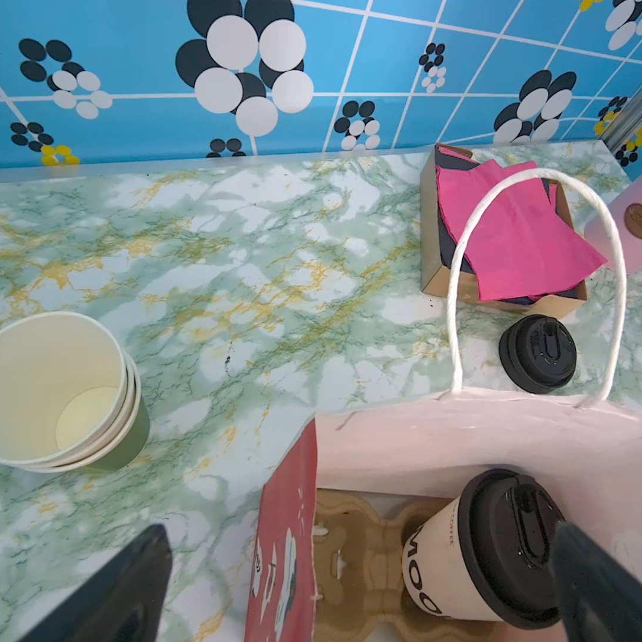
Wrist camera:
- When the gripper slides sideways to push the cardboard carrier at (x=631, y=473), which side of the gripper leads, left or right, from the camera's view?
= right
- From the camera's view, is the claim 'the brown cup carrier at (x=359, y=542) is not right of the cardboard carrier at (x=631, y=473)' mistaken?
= no
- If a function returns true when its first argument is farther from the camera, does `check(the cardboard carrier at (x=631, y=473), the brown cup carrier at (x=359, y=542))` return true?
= no
